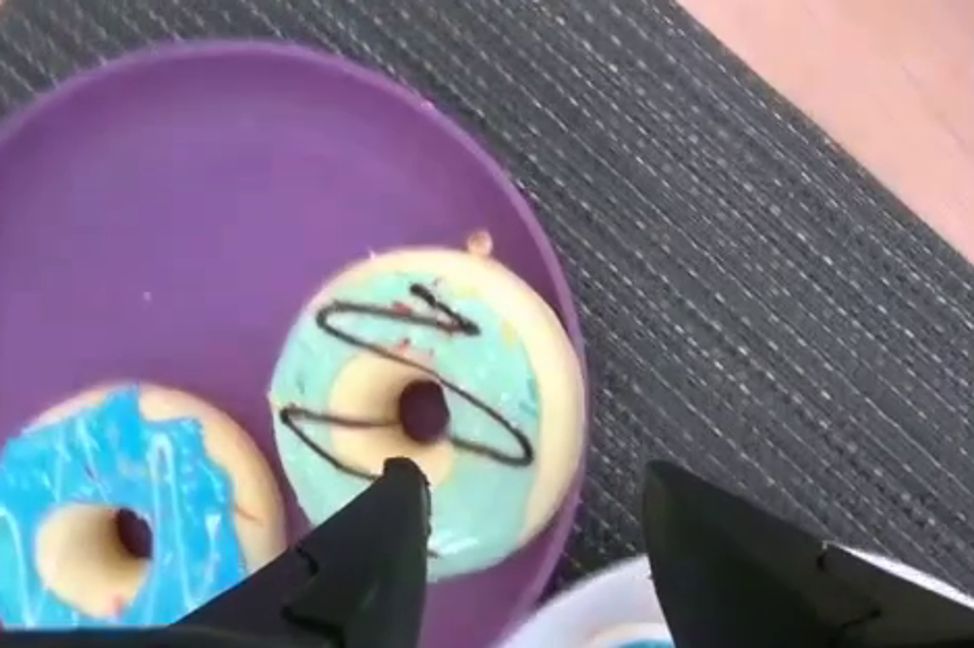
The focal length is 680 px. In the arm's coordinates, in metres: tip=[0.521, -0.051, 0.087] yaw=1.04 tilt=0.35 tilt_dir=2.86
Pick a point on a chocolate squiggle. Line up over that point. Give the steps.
Chocolate squiggle: at (488, 406)
Spot straight below the gripper: (537, 456)
Error right in the image ≈ -0.011 m
Error up in the image ≈ 0.011 m
Image right, in the arm's axes = (cos(yaw), sin(yaw)) = (cos(1.04), sin(1.04)) = (0.506, 0.862)
Image up, in the arm's axes = (-sin(yaw), cos(yaw)) = (-0.862, 0.506)
Move = error right × image right + error up × image up = -0.011 × (0.506, 0.862) + 0.011 × (-0.862, 0.506) = (-0.015, -0.004) m
Goal = tip + move = (0.521, -0.051) + (-0.015, -0.004) = (0.506, -0.055) m
Length of the move = √((-0.015)² + (-0.004)²) = 0.016 m
Lined up already (within 0.02 m)? 0.016 < 0.02, so yes
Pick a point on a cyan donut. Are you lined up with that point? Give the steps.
Cyan donut: at (119, 535)
Spot straight below the gripper: (537, 456)
Error right in the image ≈ -0.115 m
Error up in the image ≈ -0.027 m
Image right, in the arm's axes = (cos(yaw), sin(yaw)) = (cos(1.04), sin(1.04)) = (0.506, 0.862)
Image up, in the arm's axes = (-sin(yaw), cos(yaw)) = (-0.862, 0.506)
Move = error right × image right + error up × image up = -0.115 × (0.506, 0.862) + (-0.027) × (-0.862, 0.506) = (-0.035, -0.113) m
Goal = tip + move = (0.521, -0.051) + (-0.035, -0.113) = (0.486, -0.164) m
Length of the move = √((-0.035)² + (-0.113)²) = 0.118 m
Lined up (within 0.02 m)? 0.118 ≥ 0.02, so no
